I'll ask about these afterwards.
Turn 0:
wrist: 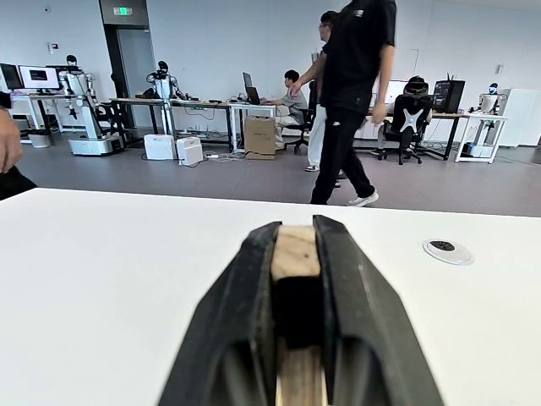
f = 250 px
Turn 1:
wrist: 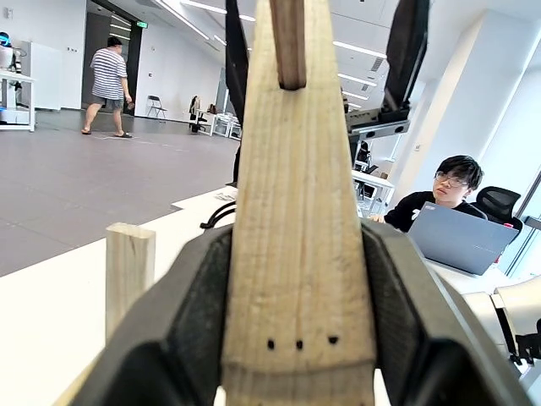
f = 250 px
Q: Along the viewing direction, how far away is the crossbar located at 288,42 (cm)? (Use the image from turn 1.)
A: Seen from the camera, the crossbar located at 288,42 lies at a depth of 8.7 centimeters.
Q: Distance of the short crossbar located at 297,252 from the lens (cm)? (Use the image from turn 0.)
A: The distance from the camera to the short crossbar located at 297,252 is 7.3 centimeters.
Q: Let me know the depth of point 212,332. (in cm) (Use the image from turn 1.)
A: The depth of point 212,332 is 6.7 centimeters.
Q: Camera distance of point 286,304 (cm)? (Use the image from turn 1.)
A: Relative to the camera, point 286,304 sits at a depth of 7.1 centimeters.
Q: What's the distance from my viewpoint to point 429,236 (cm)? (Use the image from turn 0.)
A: The estimated depth of point 429,236 from the camera is 35.0 centimeters.
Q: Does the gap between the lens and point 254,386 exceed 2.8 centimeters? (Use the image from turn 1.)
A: Yes.
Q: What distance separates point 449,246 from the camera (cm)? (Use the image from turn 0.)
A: In camera coordinates, point 449,246 has a depth of 32.8 centimeters.
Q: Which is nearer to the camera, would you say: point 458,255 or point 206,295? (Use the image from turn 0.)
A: Between point 458,255 and point 206,295, the lens is nearest to point 206,295.
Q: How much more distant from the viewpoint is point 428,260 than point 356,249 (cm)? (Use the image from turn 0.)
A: The additional distance from the camera to point 428,260, beyond point 356,249, is 22.9 centimeters.
